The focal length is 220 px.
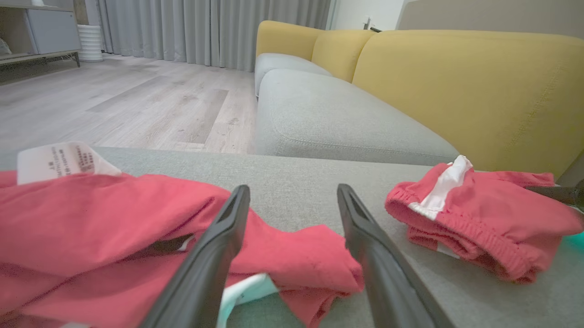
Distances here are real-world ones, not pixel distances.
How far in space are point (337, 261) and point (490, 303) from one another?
13.6 cm

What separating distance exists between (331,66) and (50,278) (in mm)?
1999

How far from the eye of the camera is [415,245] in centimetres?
19.9

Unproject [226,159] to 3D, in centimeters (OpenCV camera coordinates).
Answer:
(-9.1, -2.0, 31.0)

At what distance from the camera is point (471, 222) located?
0.160 metres

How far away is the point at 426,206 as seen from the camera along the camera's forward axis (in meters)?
0.178

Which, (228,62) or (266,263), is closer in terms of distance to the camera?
(266,263)

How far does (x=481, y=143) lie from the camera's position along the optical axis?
627mm

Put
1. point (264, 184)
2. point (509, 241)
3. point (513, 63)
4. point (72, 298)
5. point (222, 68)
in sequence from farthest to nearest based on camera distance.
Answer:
point (222, 68)
point (513, 63)
point (264, 184)
point (509, 241)
point (72, 298)

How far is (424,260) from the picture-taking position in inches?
7.26

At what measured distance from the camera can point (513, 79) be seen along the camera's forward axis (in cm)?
55.5

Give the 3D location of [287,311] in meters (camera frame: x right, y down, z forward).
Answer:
(-0.003, 0.084, 0.135)

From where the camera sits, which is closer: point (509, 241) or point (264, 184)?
point (509, 241)

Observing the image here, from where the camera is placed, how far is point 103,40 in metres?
2.769

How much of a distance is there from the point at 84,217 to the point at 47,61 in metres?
3.168

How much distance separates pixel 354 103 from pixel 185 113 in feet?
3.692

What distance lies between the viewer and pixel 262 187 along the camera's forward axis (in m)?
0.249
